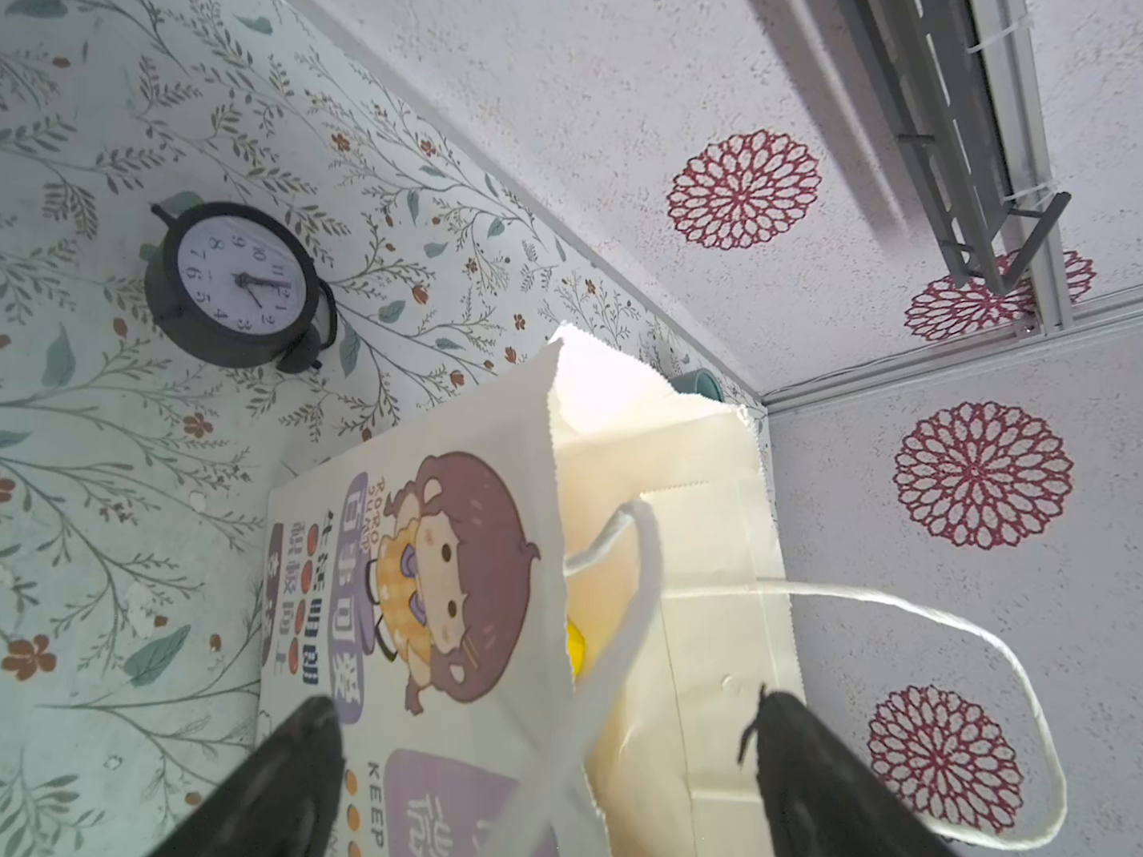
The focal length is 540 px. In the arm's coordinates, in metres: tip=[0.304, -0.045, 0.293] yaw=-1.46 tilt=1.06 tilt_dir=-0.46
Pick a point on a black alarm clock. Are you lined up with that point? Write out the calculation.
Black alarm clock: at (230, 283)
Going straight down, the gripper lands at: (169, 668)
Error right in the image ≈ -0.018 m (as if seen from straight overhead; perspective puts the point's pixel right of the landing spot)
Error up in the image ≈ 0.201 m
Image right, in the arm's axes = (cos(yaw), sin(yaw)) = (cos(-1.46), sin(-1.46)) = (0.111, -0.994)
Image up, in the arm's axes = (-sin(yaw), cos(yaw)) = (0.994, 0.111)
Move = error right * image right + error up * image up = -0.018 * (0.111, -0.994) + 0.201 * (0.994, 0.111) = (0.198, 0.040) m
Target = tip + move = (0.304, -0.045) + (0.198, 0.040) = (0.502, -0.005) m
Length of the move = sqrt(0.198^2 + 0.040^2) = 0.202 m
Lined up (within 0.02 m)? 0.202 >= 0.02, so no
